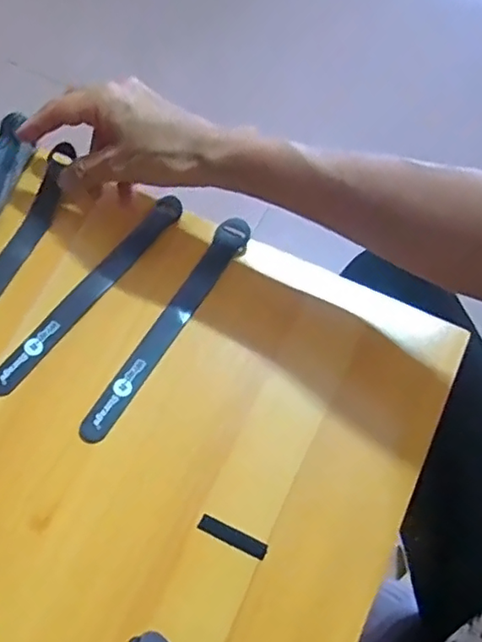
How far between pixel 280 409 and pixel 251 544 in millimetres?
95

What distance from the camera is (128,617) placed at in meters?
0.345

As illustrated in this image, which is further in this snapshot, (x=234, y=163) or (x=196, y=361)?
(x=196, y=361)

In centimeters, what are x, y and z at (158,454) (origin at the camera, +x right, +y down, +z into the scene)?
(-5.8, 9.3, 39.1)

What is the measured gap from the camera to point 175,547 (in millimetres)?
371

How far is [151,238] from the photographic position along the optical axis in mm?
457

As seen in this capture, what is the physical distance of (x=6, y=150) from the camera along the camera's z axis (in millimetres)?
444

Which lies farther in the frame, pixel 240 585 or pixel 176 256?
pixel 176 256

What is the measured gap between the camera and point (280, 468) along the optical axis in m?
0.397

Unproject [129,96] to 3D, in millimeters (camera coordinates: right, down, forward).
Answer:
(-73, -143, 386)

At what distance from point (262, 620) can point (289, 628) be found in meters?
0.018

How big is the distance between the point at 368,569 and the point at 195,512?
0.120m

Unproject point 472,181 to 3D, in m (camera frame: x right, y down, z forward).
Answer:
(0.121, -0.072, 0.325)

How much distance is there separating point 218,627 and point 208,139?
0.307 m

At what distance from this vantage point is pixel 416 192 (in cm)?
33.2

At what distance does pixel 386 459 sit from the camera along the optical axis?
395mm

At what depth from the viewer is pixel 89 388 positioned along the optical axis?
0.395 m

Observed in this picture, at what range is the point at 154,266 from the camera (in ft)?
1.469

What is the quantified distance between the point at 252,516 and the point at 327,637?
0.088 metres

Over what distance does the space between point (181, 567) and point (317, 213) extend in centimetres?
24.4

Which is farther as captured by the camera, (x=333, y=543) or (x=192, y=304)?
(x=192, y=304)
